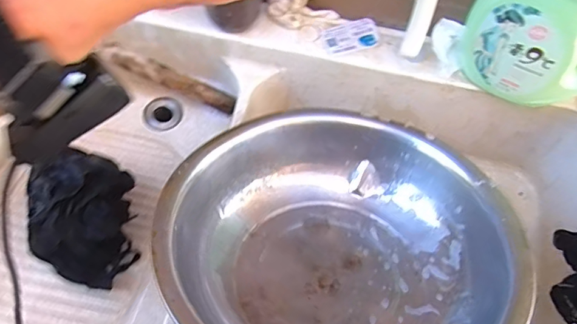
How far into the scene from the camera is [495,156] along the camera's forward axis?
2.697 ft

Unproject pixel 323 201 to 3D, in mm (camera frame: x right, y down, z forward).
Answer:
(53, 60, 680)

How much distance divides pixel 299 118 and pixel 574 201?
45.2 cm

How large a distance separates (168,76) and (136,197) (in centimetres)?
19.9

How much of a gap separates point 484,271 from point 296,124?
0.313 m

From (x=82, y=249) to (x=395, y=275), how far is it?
0.399 m

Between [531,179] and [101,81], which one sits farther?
[531,179]

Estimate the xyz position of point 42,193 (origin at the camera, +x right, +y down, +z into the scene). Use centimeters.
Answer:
(-30.3, 3.9, 54.8)

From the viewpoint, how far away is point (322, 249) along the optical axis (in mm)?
615

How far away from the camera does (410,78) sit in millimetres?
681

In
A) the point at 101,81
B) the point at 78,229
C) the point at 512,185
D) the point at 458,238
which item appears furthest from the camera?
the point at 512,185

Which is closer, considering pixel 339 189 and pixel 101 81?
pixel 101 81

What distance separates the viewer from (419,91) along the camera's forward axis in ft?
2.303

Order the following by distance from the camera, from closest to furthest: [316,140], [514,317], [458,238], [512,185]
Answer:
[514,317]
[458,238]
[316,140]
[512,185]

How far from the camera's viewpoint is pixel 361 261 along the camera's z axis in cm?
60.7

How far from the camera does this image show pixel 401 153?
648 millimetres

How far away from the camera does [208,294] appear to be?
0.509 meters

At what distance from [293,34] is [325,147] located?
0.595ft

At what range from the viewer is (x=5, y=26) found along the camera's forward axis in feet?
0.592

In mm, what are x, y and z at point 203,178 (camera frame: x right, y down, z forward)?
(-111, 22, 580)

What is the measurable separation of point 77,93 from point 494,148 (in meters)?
0.748

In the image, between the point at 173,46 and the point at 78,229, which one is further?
the point at 173,46

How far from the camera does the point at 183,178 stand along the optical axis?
54.5cm
